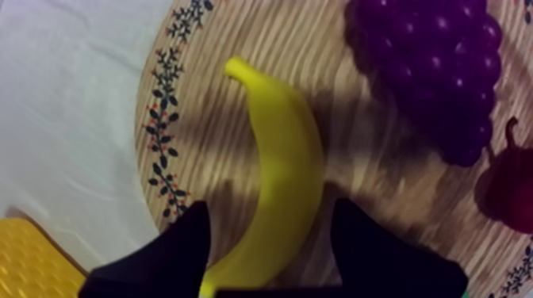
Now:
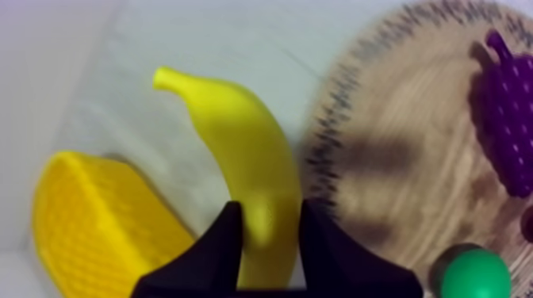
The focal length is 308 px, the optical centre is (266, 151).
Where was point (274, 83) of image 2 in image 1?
[99, 96]
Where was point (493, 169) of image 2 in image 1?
[409, 130]
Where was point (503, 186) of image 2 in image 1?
[435, 153]
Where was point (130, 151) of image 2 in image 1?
[21, 203]
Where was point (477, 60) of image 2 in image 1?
out of view
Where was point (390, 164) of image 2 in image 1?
[249, 162]
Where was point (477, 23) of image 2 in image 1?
out of view
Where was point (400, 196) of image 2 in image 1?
hidden
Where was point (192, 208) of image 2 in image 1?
[80, 251]
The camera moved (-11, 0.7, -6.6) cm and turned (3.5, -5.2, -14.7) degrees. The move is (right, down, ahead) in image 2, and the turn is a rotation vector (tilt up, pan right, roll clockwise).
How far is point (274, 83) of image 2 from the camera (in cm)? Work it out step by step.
Same point in image 1: (99, 96)
Lens distortion: too large to triangulate
Depth ≈ 30.4 cm
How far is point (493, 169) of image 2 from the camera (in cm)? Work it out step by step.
Same point in image 1: (409, 130)
Lens distortion: too large to triangulate
Depth ≈ 23.0 cm
